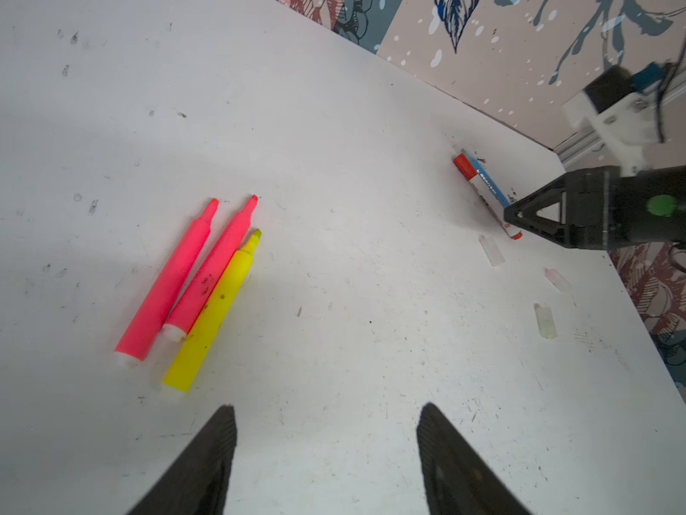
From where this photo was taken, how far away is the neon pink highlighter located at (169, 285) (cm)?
I'd estimate 17.7 centimeters.
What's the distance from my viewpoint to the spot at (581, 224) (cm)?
Roughly 26.5 centimeters.
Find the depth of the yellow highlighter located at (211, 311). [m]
Roughly 0.183 meters.
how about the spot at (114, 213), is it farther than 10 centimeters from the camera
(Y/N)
Y
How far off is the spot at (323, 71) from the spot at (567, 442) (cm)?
Around 49.8 centimeters, point to point.
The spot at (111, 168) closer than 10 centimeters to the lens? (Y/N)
N
